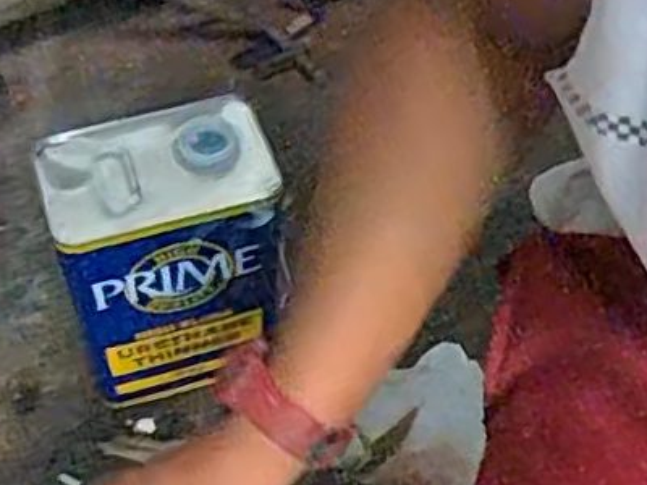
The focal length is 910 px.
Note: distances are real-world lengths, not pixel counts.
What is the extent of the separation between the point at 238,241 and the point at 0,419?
11.54 inches

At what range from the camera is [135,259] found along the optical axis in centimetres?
63.6

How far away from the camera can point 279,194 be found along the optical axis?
2.105ft

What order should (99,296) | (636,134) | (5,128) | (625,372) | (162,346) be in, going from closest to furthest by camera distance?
1. (636,134)
2. (625,372)
3. (99,296)
4. (162,346)
5. (5,128)

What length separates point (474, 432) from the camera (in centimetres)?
82.5

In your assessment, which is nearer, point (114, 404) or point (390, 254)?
point (390, 254)

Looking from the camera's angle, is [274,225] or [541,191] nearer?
[541,191]

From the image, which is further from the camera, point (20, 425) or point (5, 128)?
point (5, 128)

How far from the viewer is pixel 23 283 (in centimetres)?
86.6

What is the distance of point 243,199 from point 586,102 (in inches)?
14.15

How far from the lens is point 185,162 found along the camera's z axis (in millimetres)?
650

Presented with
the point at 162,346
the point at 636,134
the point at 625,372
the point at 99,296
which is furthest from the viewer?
the point at 162,346

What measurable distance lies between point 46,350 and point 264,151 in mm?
329

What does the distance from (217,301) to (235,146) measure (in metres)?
0.13

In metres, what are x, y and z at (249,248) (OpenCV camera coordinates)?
(-0.054, 0.004, 0.672)

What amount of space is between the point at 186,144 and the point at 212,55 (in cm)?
45.0

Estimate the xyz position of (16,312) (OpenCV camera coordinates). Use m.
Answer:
(-0.293, 0.066, 0.844)

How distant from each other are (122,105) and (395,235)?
684mm

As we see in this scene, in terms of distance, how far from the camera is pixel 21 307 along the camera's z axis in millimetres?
847

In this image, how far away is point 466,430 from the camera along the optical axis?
82.2cm

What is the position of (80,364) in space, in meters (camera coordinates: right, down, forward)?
(-0.227, 0.114, 0.830)

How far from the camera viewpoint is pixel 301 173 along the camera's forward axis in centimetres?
64.1

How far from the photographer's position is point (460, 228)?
0.45 metres
